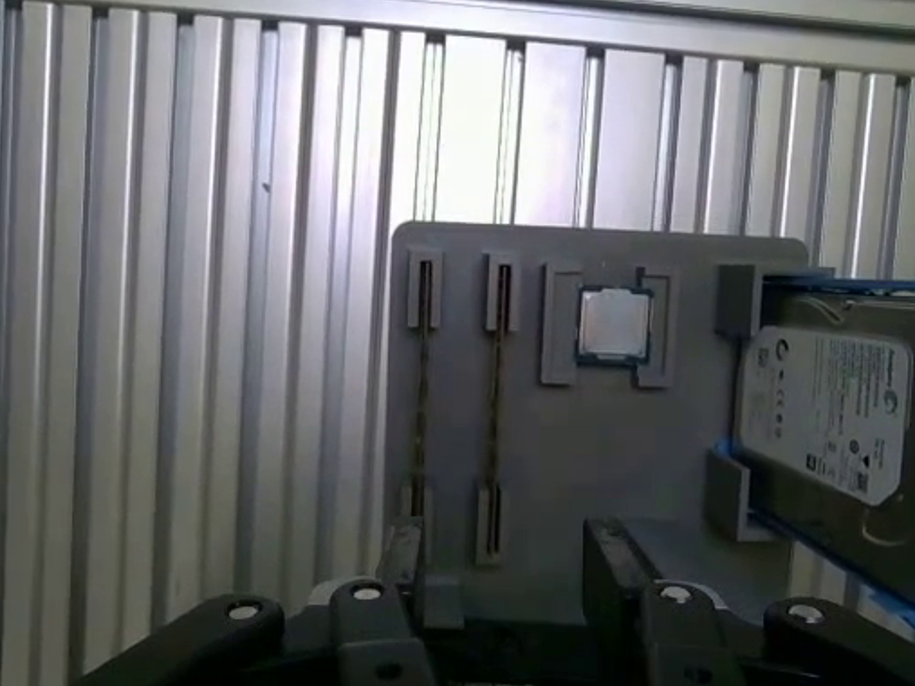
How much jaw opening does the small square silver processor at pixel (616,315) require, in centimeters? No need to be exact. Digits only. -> 3
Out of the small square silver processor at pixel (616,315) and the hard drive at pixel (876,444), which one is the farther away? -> small square silver processor
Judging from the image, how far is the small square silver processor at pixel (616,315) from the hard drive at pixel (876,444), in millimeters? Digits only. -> 122
